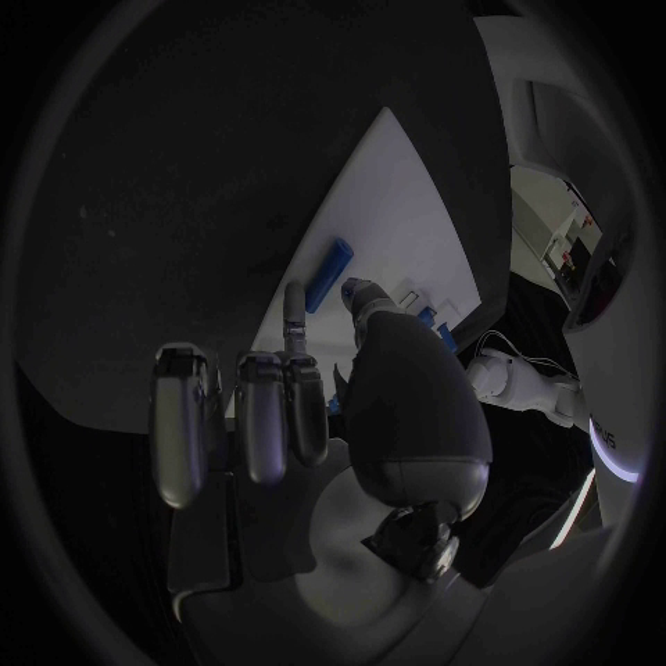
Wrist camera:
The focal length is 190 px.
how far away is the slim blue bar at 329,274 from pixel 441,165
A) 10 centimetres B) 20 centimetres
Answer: A
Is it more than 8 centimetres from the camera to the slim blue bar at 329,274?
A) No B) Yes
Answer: B
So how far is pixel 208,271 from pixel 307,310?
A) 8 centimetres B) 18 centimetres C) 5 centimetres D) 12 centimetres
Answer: A
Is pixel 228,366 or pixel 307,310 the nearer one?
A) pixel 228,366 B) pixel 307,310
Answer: B
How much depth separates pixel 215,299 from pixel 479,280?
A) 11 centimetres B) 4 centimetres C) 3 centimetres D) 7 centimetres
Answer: A
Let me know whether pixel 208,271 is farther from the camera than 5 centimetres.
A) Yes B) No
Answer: A
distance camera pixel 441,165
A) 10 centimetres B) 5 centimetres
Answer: A
